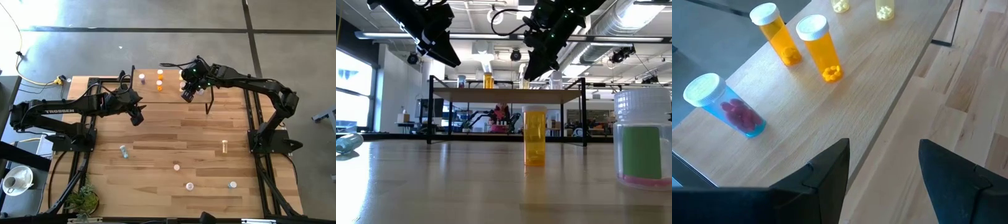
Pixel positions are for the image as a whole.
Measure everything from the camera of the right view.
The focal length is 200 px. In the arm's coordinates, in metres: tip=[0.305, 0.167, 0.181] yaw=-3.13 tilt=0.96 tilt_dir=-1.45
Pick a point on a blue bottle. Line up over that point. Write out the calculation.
Blue bottle: pixel (725, 106)
Going straight down, the gripper lands at: (902, 210)
Gap right in the picture ≈ -0.122 m
Gap up in the picture ≈ 0.043 m
Picture right, in the arm's axes = (cos(yaw), sin(yaw)) = (cos(-3.13), sin(-3.13)) = (-1.000, -0.012)
Picture up, in the arm's axes = (-sin(yaw), cos(yaw)) = (0.012, -1.000)
Move = gap right × picture right + gap up × picture up = -0.122 × (-1.000, -0.012) + 0.043 × (0.012, -1.000) = (0.123, -0.042) m
Target = tip + move = (0.305, 0.167) + (0.123, -0.042) = (0.428, 0.125) m
Distance to move = √(0.123² + (-0.042)²) = 0.130 m
Lined up to begin with (within 0.02 m)? 0.130 ≥ 0.02, so no
